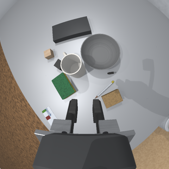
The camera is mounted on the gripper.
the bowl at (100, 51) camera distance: 383 mm.
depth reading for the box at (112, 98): 342 mm.
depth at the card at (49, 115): 407 mm.
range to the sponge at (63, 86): 372 mm.
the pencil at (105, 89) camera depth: 372 mm.
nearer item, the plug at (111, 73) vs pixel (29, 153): The plug at (111, 73).
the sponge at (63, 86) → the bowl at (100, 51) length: 215 mm.
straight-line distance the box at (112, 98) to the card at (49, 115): 297 mm.
